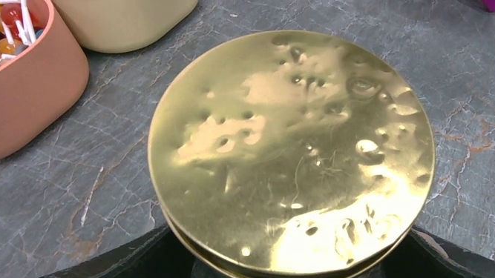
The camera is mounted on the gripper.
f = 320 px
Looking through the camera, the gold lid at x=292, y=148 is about 87 mm away.
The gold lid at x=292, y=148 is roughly 77 mm across.
